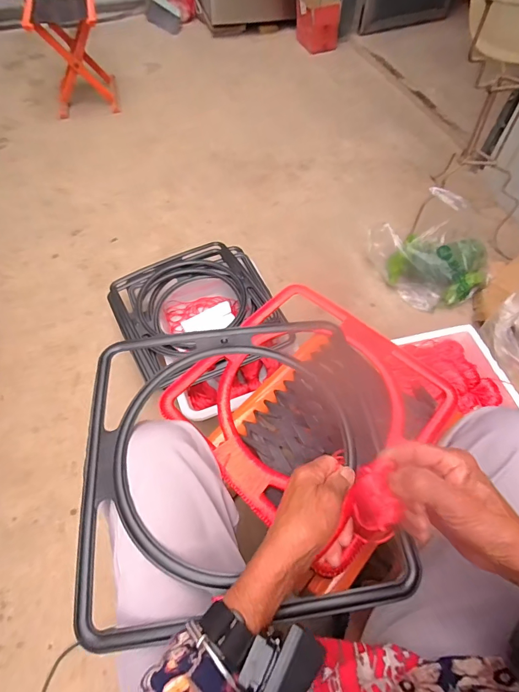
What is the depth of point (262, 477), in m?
0.535
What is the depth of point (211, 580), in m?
0.400
